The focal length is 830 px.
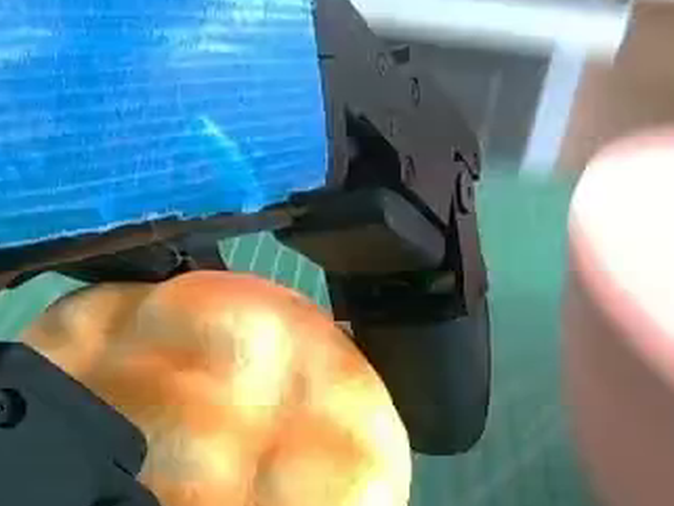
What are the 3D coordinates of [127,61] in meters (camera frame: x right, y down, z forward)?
(-0.018, -0.016, 0.072)

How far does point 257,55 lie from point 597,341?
4.60 inches

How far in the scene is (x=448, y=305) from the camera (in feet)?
0.45

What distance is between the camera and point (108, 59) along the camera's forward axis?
0.07m

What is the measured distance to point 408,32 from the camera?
1058 mm

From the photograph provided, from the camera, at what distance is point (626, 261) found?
23.2 centimetres

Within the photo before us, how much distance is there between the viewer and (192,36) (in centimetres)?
7.7

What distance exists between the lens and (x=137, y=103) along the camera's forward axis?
73 millimetres

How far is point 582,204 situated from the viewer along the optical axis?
0.20 m

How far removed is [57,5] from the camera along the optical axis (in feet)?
0.22

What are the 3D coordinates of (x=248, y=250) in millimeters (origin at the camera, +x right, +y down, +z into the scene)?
(-37, 0, 350)

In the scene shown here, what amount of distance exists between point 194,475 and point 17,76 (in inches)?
2.64

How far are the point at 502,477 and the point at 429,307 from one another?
131mm

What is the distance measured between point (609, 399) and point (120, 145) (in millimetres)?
133

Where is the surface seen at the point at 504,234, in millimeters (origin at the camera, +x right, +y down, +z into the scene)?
(80, -8, 398)

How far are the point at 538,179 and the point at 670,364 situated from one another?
12.78 inches

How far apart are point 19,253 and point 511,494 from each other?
0.674 feet

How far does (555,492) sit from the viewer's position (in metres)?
0.25
